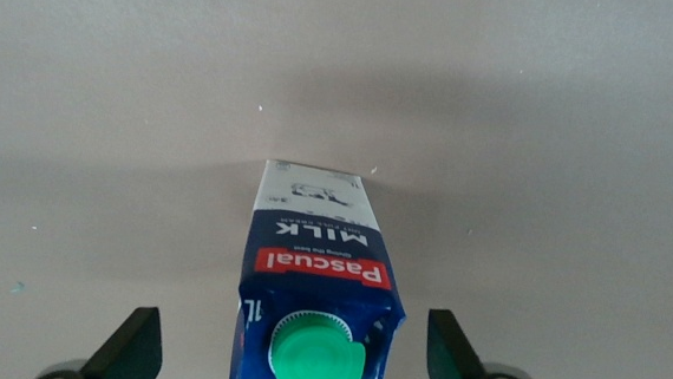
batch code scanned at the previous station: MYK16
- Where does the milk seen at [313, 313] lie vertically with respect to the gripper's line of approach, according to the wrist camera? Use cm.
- up 0.3 cm
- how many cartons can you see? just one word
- one
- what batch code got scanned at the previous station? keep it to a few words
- it was MYK16
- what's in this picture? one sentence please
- a blue and white carton of pascual milk with a green cap sits on a plain greyish surface, with dark gripper fingers on either side.
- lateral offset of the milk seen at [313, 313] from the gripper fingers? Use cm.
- right 0.7 cm
